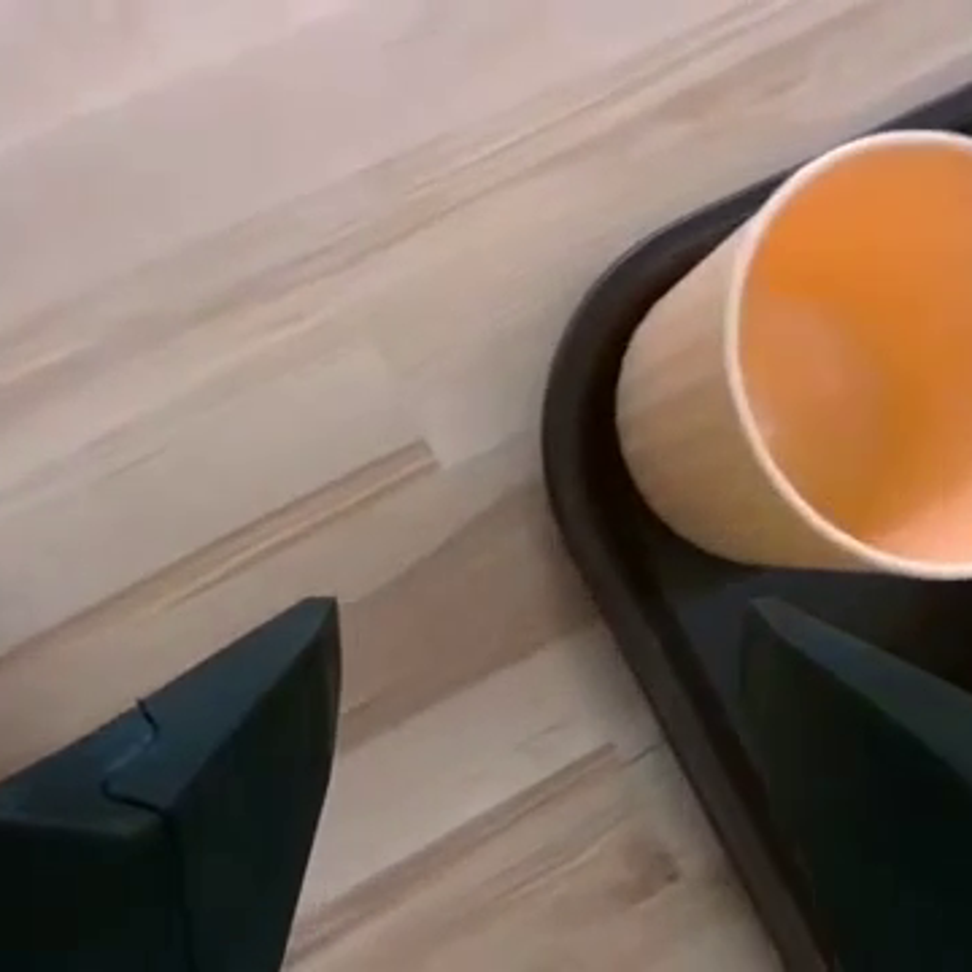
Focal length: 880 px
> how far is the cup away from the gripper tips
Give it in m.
The cup is 0.167 metres away.
